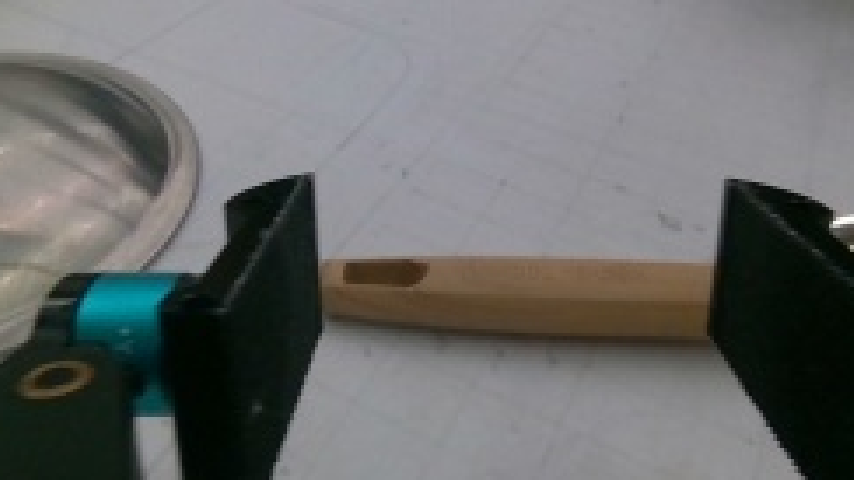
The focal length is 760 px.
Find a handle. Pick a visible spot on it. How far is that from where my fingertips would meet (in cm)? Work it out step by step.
Where the fingertips would meet: pixel (509, 246), depth ≈ 11.4 cm
Handle: pixel (526, 296), depth ≈ 20.0 cm
Ahead = object depth - fingertip depth = 20.0 - 11.4 = 8.6 cm
Right of the fingertips ≈ 1.2 cm
Down from the fingertips ≈ 1.9 cm
Straight-line distance = sqrt(ahead^2 + right^2 + down^2) = sqrt(8.6^2 + 1.2^2 + 1.9^2) = 8.9 cm
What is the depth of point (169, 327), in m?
0.074
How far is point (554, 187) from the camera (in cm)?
26.0
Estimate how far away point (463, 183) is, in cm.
25.6
